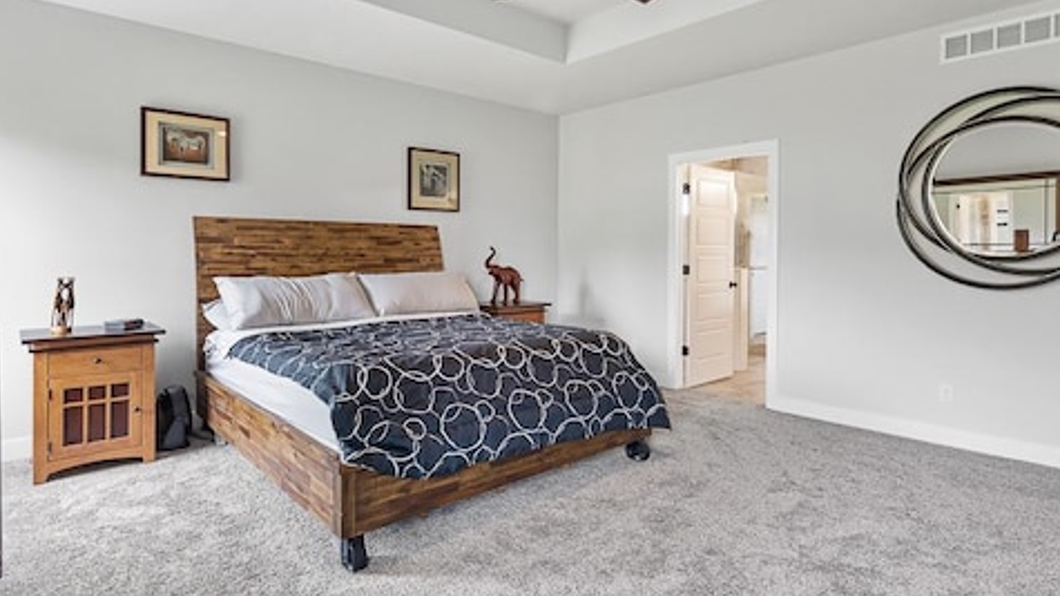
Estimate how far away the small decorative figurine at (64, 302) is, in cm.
336.6
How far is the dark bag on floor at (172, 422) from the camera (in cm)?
365.2
